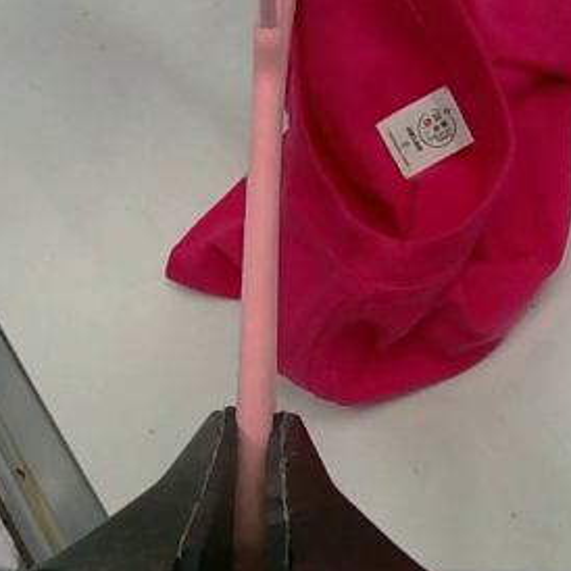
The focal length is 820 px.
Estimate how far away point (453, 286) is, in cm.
31.5
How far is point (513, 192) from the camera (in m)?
0.331
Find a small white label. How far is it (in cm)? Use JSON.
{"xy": [428, 130], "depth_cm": 32.4}
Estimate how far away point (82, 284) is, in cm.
41.3
